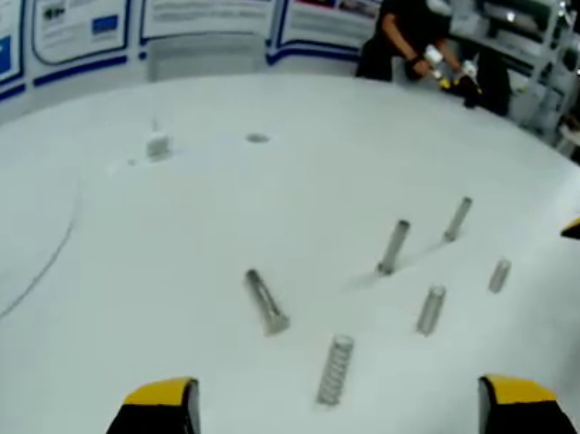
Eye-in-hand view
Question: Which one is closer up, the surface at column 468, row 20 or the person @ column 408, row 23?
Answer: person @ column 408, row 23

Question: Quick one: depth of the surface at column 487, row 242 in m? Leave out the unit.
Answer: 0.335

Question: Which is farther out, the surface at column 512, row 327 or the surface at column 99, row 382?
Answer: surface at column 512, row 327

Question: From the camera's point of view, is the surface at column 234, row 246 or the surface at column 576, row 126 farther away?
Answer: surface at column 576, row 126

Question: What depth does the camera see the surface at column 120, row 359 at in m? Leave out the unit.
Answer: 0.174

